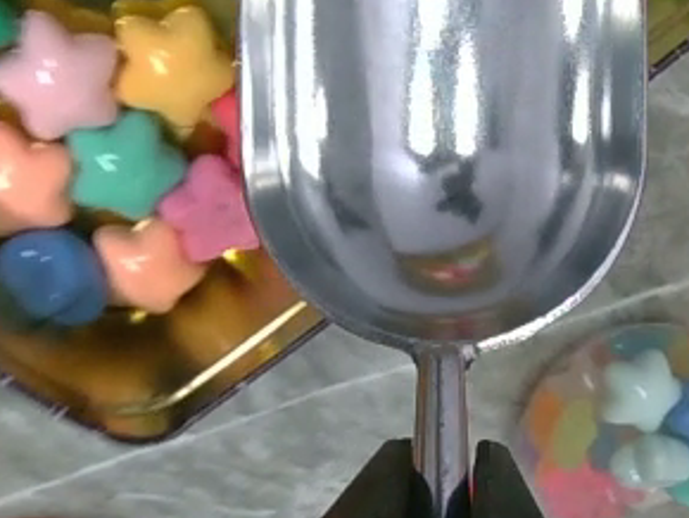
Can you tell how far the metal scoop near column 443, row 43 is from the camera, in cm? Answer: Its depth is about 12.6 cm.
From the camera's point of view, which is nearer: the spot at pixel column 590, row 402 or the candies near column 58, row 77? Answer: Should be the candies near column 58, row 77.
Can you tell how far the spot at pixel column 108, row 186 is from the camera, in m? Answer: Looks like 0.200 m.
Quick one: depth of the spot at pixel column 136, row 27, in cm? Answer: About 18.9 cm from the camera.
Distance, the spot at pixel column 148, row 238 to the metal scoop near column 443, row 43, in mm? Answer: Straight line: 101 mm.
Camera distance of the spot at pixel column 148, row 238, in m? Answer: Roughly 0.208 m from the viewpoint.
